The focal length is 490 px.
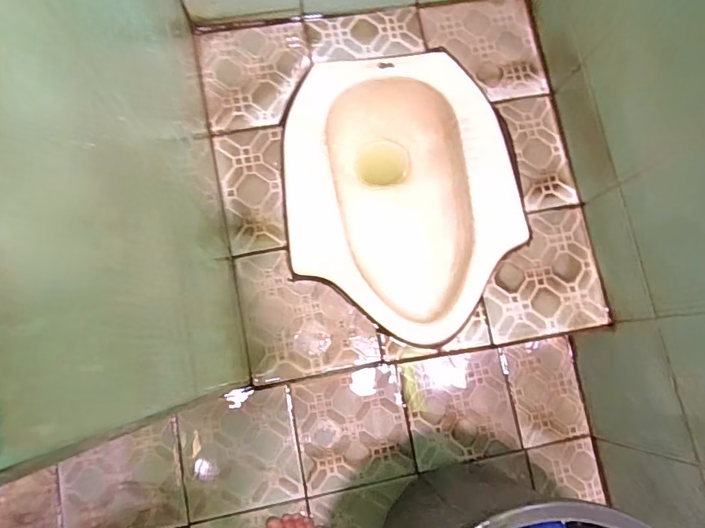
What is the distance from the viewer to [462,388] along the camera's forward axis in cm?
91.2

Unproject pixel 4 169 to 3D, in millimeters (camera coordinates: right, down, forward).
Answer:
(-121, -33, 169)

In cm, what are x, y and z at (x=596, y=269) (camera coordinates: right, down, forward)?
(40.9, 1.0, 81.5)

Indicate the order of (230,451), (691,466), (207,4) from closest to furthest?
(691,466), (207,4), (230,451)

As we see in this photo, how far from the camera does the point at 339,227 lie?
0.786 metres

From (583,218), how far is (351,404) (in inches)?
20.60

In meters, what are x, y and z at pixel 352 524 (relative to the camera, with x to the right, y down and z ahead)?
(-0.001, 0.456, 0.850)

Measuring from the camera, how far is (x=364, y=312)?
76.4 centimetres

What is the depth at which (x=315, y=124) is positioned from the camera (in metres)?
0.812

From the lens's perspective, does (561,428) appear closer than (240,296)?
No

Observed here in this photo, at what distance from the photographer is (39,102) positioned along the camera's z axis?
211 mm

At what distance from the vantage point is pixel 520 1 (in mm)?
909

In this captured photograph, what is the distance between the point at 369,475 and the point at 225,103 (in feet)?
2.265

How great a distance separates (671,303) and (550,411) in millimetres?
342

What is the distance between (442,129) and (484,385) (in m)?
0.479

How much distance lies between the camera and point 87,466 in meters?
0.837

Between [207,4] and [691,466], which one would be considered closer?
[691,466]

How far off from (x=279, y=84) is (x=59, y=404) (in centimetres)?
74.0

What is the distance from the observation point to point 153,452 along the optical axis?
85.5cm

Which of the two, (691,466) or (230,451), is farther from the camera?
(230,451)

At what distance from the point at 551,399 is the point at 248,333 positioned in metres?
0.585

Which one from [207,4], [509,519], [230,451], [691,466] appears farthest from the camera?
[230,451]

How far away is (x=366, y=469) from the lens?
86.8 cm
